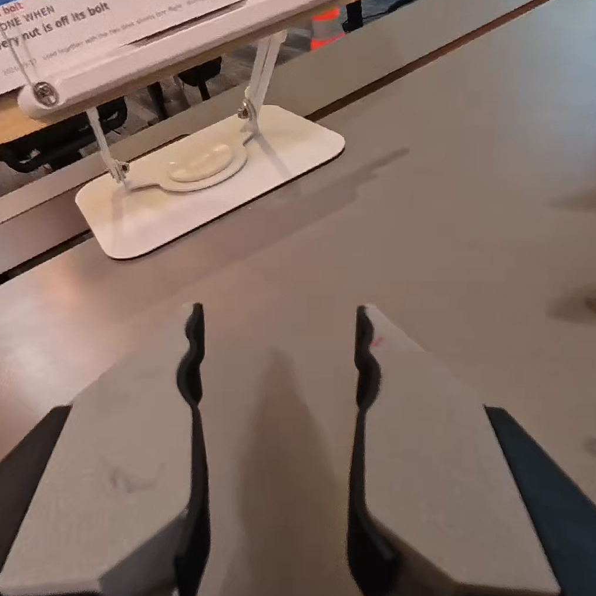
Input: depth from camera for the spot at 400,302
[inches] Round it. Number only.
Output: 11
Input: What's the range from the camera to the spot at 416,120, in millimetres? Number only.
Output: 441
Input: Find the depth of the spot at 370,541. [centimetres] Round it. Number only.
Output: 7
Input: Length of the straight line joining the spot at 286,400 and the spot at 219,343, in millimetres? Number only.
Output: 63
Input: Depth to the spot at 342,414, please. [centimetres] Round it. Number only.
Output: 23
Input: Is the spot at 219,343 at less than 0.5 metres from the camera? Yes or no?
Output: yes
